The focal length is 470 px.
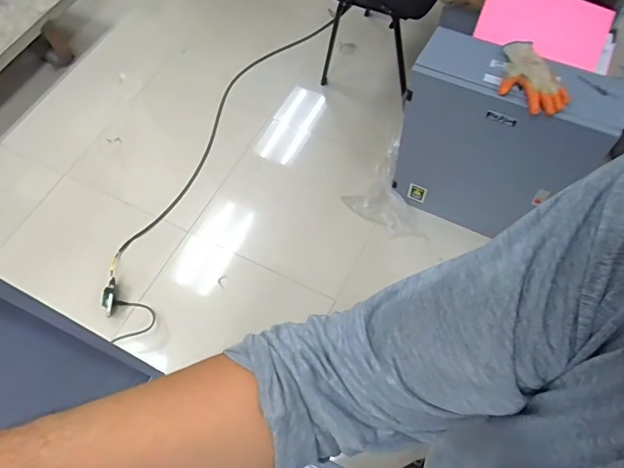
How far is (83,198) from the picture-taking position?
1.790 meters

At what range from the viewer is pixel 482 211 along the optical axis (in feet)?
4.980

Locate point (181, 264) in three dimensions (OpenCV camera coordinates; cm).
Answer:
(-46.1, 10.8, 165.6)

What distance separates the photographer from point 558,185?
4.184 ft

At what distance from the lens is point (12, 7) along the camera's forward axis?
1945mm

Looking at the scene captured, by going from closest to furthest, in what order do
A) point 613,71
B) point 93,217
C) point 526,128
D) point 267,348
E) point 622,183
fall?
point 622,183 → point 267,348 → point 526,128 → point 613,71 → point 93,217

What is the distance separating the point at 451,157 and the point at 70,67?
1753mm

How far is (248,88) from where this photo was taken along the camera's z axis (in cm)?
197.5

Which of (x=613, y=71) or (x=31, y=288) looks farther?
(x=31, y=288)

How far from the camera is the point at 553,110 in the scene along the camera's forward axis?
3.570 feet

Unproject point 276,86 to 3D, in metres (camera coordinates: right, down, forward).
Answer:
(-0.151, -0.628, 1.991)

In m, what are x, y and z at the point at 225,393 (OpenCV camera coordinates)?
(-0.055, 0.102, 0.298)

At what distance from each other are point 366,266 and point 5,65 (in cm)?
165.8

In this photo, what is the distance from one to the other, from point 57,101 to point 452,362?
228.3 cm

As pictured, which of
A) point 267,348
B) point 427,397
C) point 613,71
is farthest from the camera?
point 613,71

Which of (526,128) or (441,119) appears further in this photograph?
(441,119)

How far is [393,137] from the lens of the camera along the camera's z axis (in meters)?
1.704

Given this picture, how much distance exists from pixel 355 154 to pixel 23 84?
144.6 cm

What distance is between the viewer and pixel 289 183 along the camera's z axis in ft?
5.727

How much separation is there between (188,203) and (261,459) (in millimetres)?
1486

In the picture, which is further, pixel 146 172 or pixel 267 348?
pixel 146 172

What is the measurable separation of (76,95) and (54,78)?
10.7cm

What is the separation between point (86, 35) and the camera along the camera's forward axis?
2.094 meters
